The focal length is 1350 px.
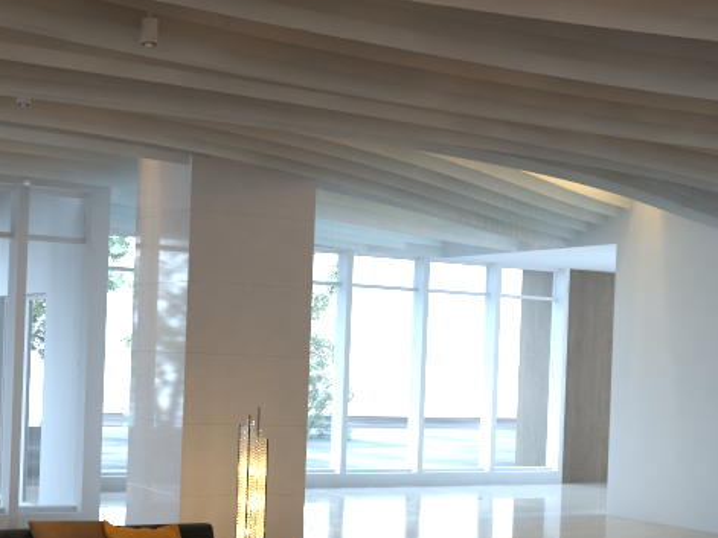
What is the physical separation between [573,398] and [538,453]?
42.1 inches

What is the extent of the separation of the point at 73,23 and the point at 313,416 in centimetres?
1320

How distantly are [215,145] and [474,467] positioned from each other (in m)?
11.4

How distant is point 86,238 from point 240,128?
3.57 m

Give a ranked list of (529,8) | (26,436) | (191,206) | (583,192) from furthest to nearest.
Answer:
(583,192)
(26,436)
(191,206)
(529,8)

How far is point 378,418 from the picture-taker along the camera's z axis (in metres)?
20.4

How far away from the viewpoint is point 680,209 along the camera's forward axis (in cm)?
1436

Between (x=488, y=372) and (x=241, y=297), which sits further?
(x=488, y=372)

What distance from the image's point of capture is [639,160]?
10.9 meters

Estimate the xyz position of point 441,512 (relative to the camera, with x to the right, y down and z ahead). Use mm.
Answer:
(1032, 3058, 16802)

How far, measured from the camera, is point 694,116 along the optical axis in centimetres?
969

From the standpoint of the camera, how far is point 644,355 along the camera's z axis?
1702 cm

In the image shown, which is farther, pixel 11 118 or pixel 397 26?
pixel 11 118

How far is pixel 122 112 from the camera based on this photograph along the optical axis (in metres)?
10.3

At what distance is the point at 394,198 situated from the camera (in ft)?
45.1

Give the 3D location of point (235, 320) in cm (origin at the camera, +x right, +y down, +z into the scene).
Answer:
(-110, 46, 1199)

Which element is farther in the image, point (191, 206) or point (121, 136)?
point (191, 206)

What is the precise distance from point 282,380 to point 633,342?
21.3ft

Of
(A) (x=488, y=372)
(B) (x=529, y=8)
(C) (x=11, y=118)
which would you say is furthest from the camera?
(A) (x=488, y=372)

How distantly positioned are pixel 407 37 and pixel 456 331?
46.7ft

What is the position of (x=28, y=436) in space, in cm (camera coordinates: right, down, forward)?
(-338, 171, 1366)

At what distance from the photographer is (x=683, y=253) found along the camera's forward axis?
16.6 m

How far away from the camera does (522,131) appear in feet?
32.9
